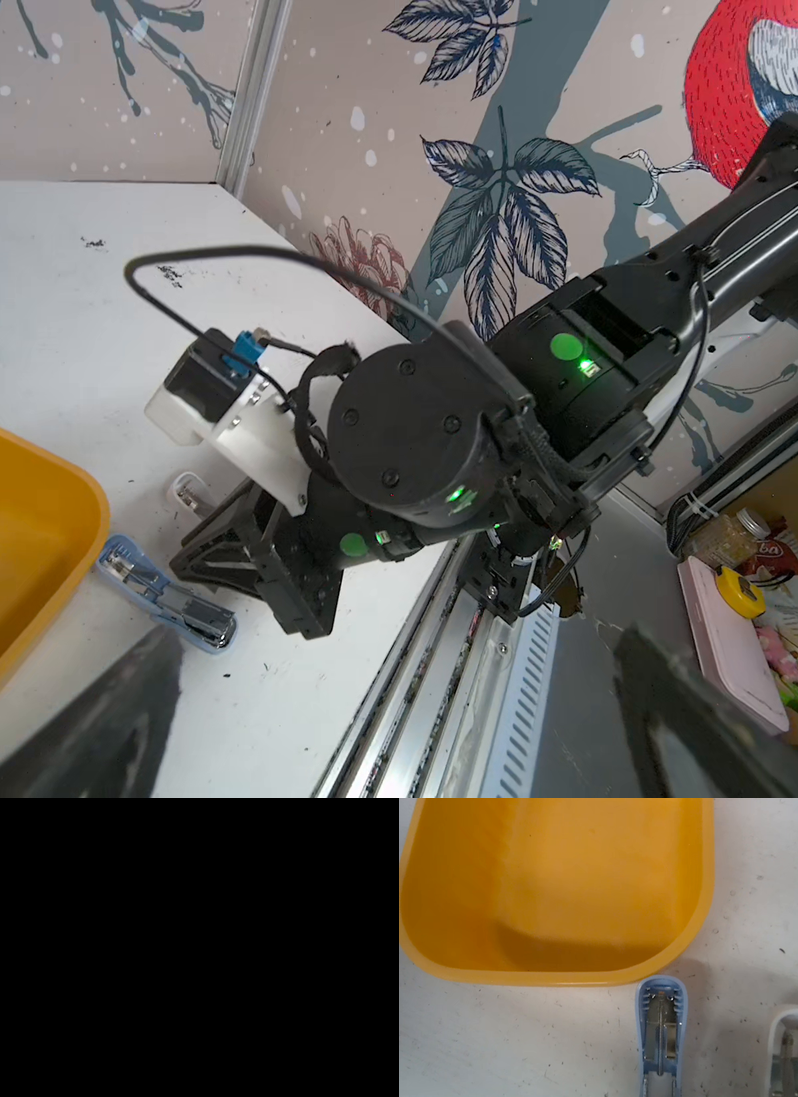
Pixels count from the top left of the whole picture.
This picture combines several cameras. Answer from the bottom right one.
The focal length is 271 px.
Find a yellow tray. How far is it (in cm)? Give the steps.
Position in the image: (430, 848)
Opposite edges: (401, 855), (714, 855)
Span in pixels = 714 - 401 = 313 px
Actual span ~ 16.1 cm
Depth = focal length * actual span / span in pixels = 271 * 16.1 / 313 = 13.9 cm
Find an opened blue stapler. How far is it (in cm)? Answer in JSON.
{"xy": [660, 1041], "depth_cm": 15.0}
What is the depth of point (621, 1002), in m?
0.18
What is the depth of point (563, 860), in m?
0.21
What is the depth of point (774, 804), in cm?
20.1
